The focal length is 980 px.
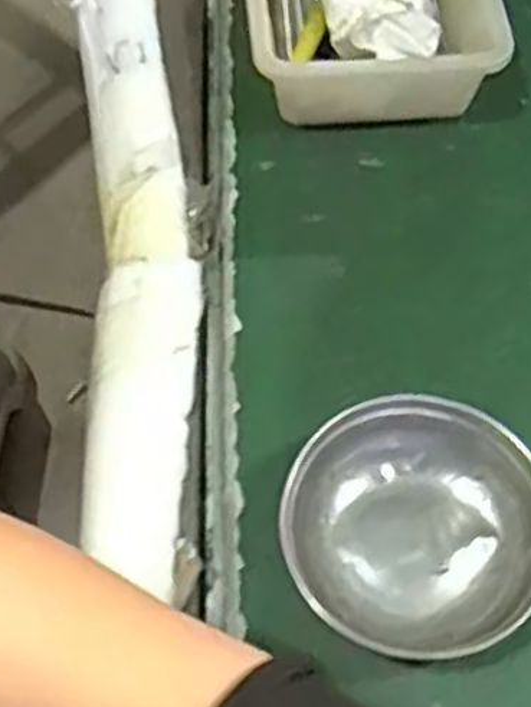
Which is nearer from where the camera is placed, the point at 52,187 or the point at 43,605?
the point at 43,605

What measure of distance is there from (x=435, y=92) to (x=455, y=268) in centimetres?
13.2

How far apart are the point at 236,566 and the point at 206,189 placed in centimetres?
27.3

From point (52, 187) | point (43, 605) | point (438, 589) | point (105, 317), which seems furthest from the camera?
point (52, 187)

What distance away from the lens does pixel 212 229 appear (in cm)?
67.7

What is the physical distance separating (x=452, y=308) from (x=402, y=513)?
0.499 ft

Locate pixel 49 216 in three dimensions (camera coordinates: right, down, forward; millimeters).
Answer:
(-380, -239, 1778)

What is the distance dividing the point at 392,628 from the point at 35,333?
4.032 ft

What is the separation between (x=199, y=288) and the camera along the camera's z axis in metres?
0.640

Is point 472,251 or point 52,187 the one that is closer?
point 472,251

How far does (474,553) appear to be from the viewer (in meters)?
0.558

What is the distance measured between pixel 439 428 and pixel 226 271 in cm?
19.0

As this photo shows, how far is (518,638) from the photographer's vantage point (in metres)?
0.534

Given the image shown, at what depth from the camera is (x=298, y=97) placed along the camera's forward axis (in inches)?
27.75

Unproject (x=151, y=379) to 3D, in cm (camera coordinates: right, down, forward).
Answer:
(-6.9, 1.6, 60.0)

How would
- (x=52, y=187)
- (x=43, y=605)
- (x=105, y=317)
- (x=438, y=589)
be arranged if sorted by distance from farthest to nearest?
(x=52, y=187)
(x=105, y=317)
(x=438, y=589)
(x=43, y=605)

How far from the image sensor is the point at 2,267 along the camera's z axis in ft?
5.795

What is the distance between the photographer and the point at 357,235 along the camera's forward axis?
68.9 centimetres

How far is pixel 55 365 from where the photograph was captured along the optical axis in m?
1.632

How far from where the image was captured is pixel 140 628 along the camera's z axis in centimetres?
31.5

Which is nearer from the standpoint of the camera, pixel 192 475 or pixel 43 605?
pixel 43 605

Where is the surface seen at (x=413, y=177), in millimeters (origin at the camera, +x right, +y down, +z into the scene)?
(107, -126, 710)

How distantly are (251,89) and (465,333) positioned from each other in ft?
0.850
